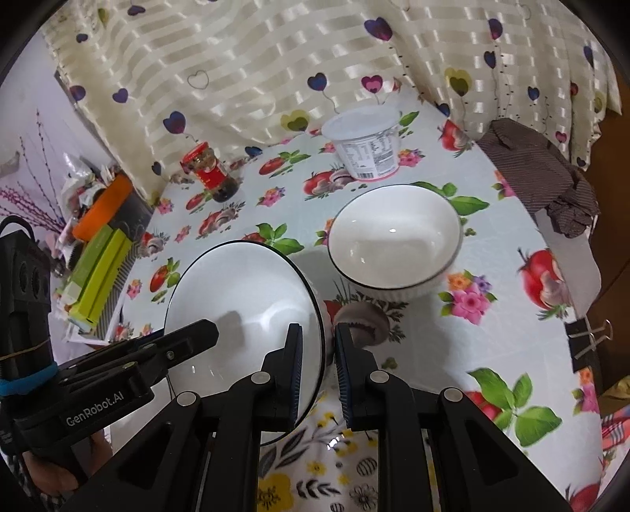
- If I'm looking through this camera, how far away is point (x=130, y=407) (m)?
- Around 0.065 meters.
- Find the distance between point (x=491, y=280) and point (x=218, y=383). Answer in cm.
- 25.3 centimeters or so.
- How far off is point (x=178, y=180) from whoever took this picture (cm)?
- The camera is 62.2 centimeters from point (x=178, y=180).
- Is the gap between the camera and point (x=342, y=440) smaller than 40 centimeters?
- Yep
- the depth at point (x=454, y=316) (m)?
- Roughly 0.190 meters from the viewpoint.
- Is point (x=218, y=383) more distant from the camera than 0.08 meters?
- Yep
